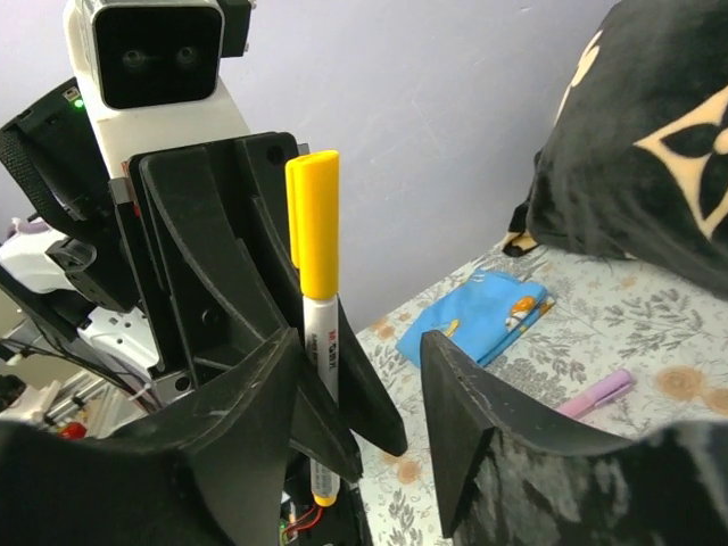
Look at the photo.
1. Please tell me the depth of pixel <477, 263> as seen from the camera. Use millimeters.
approximately 774 millimeters
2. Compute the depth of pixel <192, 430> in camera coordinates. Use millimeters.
approximately 74 millimeters
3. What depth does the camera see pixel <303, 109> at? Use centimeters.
approximately 69.9 centimeters
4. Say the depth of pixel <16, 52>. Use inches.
approximately 23.6 inches
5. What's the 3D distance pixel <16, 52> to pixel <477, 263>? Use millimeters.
approximately 680 millimeters
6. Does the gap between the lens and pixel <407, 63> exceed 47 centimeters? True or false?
true
